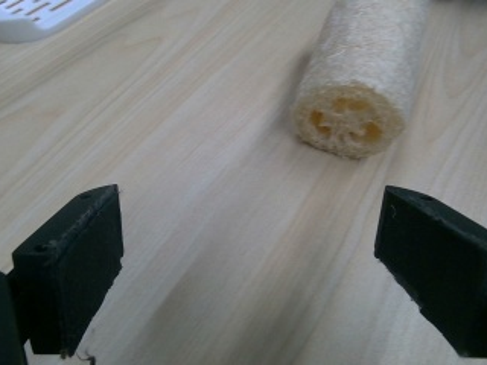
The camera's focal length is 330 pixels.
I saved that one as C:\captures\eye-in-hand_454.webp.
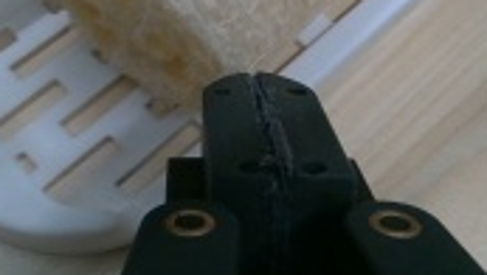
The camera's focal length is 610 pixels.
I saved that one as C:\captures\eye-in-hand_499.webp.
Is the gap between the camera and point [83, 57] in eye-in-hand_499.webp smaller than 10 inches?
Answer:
yes
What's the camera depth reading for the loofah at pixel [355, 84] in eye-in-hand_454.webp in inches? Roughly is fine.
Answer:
5 inches
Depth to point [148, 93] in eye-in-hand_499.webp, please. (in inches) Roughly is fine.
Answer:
5 inches
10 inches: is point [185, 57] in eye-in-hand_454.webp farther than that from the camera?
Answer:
no
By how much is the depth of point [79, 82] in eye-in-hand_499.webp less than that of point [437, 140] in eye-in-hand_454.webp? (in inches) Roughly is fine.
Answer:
2 inches
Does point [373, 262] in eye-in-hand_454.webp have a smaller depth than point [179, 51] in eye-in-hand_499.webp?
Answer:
no
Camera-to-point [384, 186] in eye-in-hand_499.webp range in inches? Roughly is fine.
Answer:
5 inches
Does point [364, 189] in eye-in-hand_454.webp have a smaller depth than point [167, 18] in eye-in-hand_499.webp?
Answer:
no
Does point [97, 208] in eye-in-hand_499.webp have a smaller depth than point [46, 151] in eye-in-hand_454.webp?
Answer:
yes
